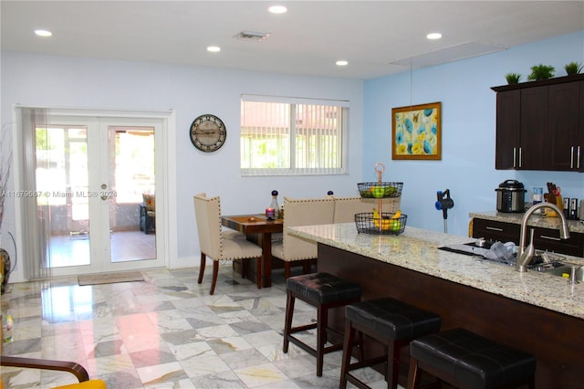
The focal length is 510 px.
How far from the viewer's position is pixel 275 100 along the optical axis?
6.79 meters

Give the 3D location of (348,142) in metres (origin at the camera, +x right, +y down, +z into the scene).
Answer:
(0.82, -0.75, 7.39)

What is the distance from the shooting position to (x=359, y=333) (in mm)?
3307

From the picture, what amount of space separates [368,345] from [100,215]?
4.02 m

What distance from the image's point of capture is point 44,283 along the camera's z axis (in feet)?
18.3

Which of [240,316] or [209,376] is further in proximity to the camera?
[240,316]

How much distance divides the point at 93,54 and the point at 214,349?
3.61 m

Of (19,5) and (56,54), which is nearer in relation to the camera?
(19,5)

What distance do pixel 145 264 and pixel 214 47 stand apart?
112 inches

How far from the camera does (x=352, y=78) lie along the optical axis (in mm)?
7188

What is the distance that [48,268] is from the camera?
5.70 metres

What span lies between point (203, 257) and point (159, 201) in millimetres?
1209

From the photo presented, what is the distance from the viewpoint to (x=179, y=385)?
3.18 m

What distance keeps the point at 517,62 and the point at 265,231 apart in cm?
309

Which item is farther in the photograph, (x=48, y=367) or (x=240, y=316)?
(x=240, y=316)

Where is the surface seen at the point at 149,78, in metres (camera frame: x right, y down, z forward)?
(-1.71, -1.38, 6.06)

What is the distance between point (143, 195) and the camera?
249 inches

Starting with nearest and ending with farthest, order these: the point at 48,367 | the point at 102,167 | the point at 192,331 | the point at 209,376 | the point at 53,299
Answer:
1. the point at 48,367
2. the point at 209,376
3. the point at 192,331
4. the point at 53,299
5. the point at 102,167

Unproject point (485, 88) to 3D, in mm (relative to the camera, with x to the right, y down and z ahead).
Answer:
(2095, -1149, 5465)

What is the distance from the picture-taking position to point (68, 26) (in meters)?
4.38

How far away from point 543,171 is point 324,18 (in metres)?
2.55

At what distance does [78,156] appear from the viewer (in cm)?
595

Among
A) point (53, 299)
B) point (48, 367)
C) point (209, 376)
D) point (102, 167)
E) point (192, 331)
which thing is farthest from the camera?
point (102, 167)
